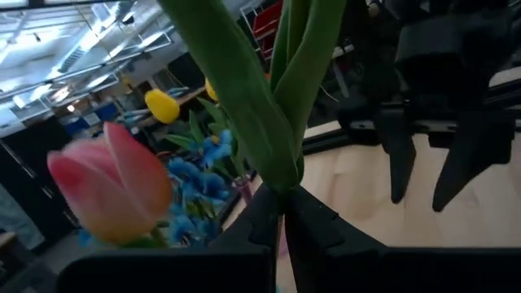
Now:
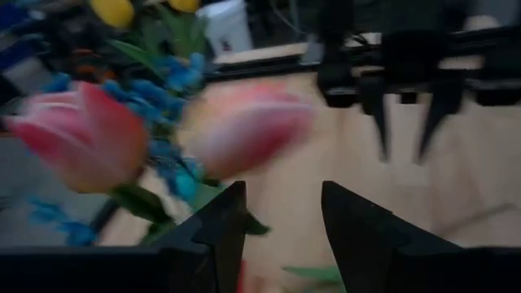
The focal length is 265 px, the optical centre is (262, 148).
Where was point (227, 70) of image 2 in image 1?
hidden
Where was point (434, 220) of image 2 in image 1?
out of view
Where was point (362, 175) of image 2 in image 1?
hidden
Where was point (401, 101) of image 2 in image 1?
moved
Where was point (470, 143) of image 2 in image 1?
out of view
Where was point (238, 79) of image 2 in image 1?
hidden
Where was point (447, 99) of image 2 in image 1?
moved
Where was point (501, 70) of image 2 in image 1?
moved
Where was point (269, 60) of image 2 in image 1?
[318, 136]
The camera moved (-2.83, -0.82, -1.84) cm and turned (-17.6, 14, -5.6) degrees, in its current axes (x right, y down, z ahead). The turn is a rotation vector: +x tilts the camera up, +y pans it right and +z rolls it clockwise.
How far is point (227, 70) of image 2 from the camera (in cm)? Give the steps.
Match in image 1: hidden, so can't triangulate
Estimated depth: about 78.3 cm
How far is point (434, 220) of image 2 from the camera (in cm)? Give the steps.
Match in image 1: out of view, so can't triangulate
Estimated depth: about 33.4 cm
